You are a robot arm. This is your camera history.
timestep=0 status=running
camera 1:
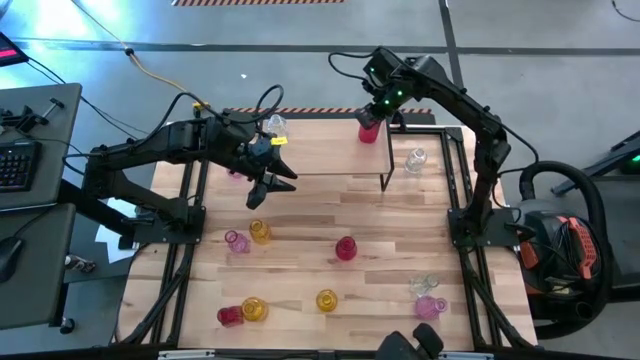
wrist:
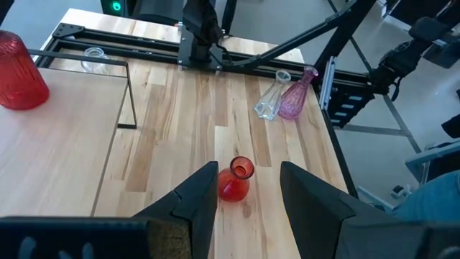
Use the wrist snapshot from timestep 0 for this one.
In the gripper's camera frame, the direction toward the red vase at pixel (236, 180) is down.
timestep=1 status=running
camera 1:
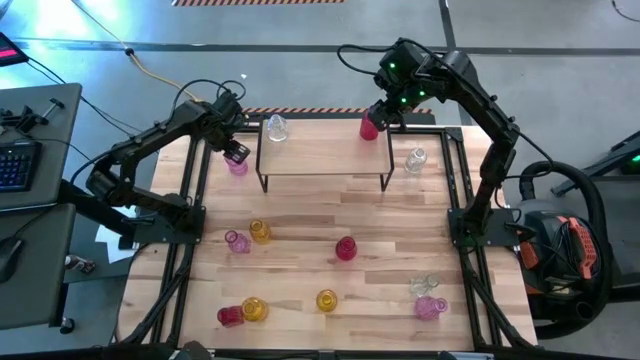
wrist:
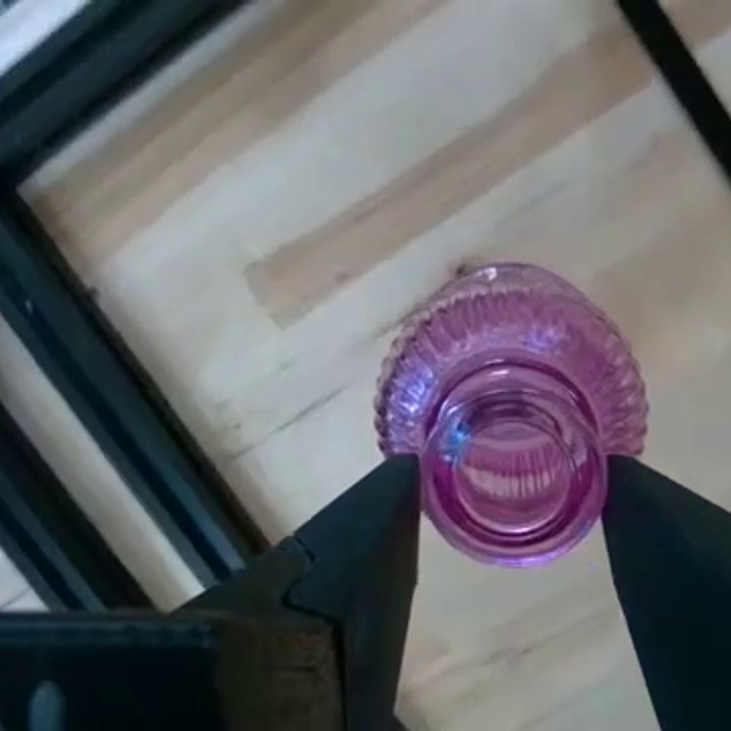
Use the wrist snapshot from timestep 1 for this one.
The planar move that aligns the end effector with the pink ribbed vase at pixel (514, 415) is 2 mm to the left and 16 mm up.
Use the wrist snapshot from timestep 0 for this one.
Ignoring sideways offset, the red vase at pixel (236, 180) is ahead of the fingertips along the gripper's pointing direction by 265 mm.
